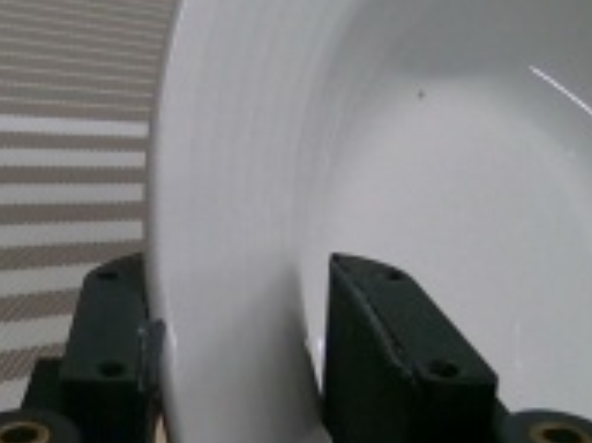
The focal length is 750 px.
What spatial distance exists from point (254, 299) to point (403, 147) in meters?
0.075

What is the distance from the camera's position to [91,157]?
33.7 cm

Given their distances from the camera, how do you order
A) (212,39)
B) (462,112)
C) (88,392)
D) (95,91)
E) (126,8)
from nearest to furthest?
(88,392)
(212,39)
(462,112)
(95,91)
(126,8)

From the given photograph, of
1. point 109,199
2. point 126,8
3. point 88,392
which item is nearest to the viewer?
point 88,392

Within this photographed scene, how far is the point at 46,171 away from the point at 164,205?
0.804 ft

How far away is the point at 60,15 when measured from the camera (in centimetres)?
41.9

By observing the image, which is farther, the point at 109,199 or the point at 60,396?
the point at 109,199

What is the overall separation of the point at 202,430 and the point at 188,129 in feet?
0.116

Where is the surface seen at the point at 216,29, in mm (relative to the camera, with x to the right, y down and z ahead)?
(-10, -24, 96)

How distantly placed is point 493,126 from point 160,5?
36.7 cm

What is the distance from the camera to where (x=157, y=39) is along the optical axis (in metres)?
0.462

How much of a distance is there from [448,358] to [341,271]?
0.073 ft

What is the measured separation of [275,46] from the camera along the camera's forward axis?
4.01 inches

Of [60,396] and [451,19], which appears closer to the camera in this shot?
[60,396]

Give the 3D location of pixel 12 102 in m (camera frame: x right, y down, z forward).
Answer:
(-0.131, -0.055, 0.335)

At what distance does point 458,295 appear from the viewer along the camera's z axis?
168 mm

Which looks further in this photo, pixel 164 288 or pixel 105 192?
pixel 105 192

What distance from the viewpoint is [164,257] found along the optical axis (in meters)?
0.085

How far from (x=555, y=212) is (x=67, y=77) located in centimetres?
26.5

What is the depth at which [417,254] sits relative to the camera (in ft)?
0.520

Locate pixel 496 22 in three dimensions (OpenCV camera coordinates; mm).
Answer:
(42, -43, 175)

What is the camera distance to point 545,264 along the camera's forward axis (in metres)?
0.186

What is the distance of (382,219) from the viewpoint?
0.488 ft
